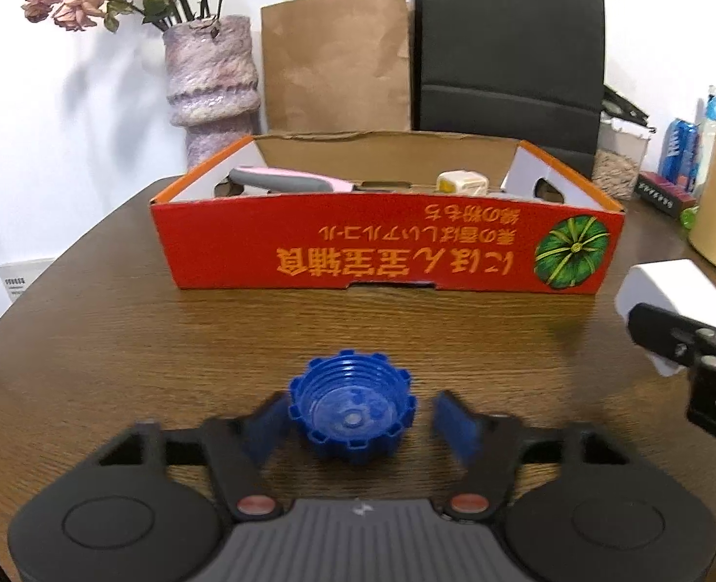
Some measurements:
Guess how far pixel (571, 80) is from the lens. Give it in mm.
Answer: 351mm
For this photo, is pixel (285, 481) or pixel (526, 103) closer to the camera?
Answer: Pixel (285, 481)
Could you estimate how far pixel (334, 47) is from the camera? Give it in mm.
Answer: 402mm
